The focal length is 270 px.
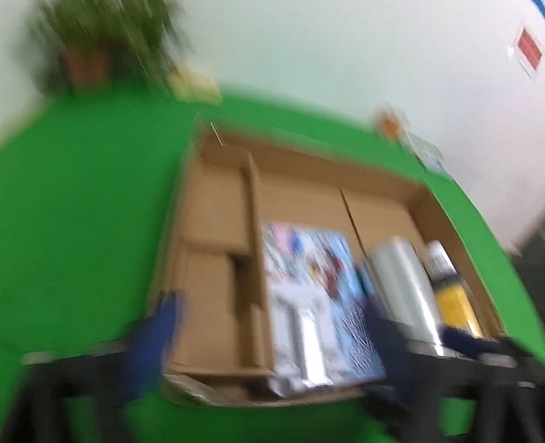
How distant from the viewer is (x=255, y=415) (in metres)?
0.198

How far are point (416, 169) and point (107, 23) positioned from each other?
3.112 feet

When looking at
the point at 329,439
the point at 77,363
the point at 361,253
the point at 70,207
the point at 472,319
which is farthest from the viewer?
the point at 361,253

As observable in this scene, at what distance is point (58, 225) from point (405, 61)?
101.4 centimetres

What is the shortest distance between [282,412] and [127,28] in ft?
2.411

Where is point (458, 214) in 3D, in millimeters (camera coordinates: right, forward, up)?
(554, 648, 20)

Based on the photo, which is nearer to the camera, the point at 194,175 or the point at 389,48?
the point at 194,175

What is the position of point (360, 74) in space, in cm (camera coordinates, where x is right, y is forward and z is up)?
(29.2, 74.1, 48.3)

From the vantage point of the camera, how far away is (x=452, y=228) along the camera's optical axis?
0.397 m

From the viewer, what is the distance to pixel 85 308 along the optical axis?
0.212 m

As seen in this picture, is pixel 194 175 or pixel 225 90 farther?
pixel 225 90

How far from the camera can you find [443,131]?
899 millimetres

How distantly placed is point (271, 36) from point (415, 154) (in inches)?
24.74

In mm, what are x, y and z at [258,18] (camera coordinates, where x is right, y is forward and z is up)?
(-39, 602, 585)

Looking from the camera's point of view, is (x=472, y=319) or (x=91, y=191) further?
(x=91, y=191)

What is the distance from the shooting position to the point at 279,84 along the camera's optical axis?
0.761 meters

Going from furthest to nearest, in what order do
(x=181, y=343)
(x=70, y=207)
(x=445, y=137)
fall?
(x=445, y=137) → (x=70, y=207) → (x=181, y=343)

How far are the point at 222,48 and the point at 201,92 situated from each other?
6.23 inches

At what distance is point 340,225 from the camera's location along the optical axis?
41.7cm

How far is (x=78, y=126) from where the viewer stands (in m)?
0.419

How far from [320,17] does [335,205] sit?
59.6 centimetres

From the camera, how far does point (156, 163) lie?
40.0cm

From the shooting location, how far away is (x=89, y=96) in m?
0.517
